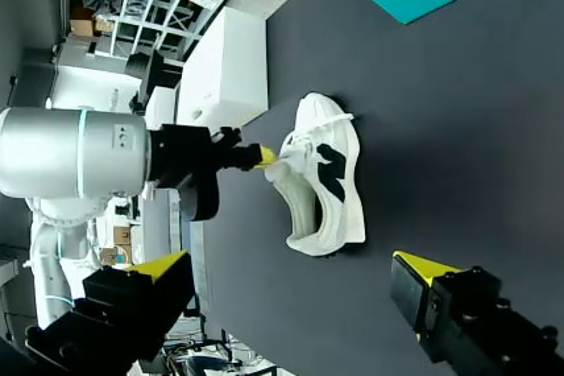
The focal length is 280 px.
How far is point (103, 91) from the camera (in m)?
4.03
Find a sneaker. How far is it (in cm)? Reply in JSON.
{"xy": [318, 157], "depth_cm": 44.1}
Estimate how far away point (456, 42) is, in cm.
33.1
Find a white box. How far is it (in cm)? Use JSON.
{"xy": [224, 74], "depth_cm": 63.4}
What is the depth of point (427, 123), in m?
0.37
